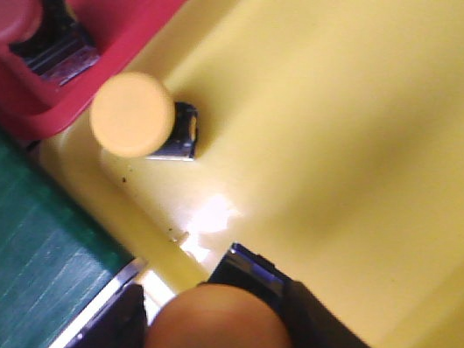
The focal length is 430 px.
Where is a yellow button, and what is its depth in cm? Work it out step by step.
Location: (132, 107)
Endpoints: (90, 114), (174, 114)
Apparent span = 174 − 90 = 84 px
True span ≈ 3.8 cm
Distance = focal length × true span ÷ apparent span = 430 × 3.8 ÷ 84 = 19.5 cm
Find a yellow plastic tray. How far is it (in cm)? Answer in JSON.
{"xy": [344, 163], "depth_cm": 25.5}
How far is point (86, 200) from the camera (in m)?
0.242
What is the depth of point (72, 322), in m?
0.201
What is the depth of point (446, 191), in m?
0.248
